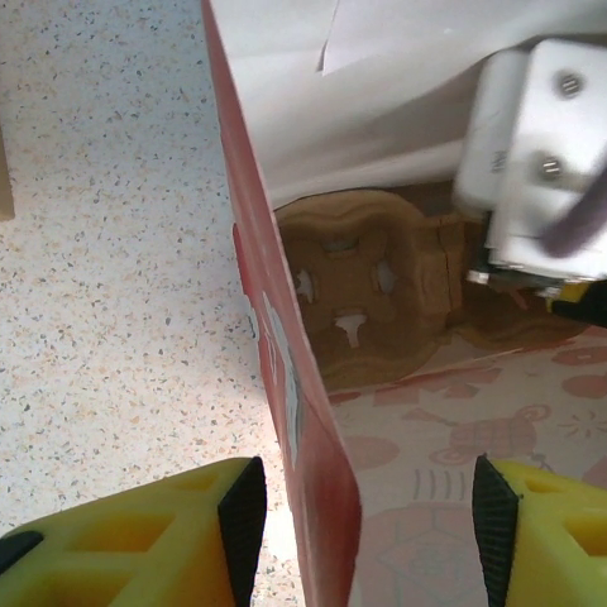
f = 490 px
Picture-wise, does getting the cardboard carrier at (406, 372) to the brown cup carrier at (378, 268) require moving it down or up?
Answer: up
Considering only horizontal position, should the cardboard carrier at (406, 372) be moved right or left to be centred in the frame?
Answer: left
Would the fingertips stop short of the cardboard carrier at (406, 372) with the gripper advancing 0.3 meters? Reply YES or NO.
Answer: NO
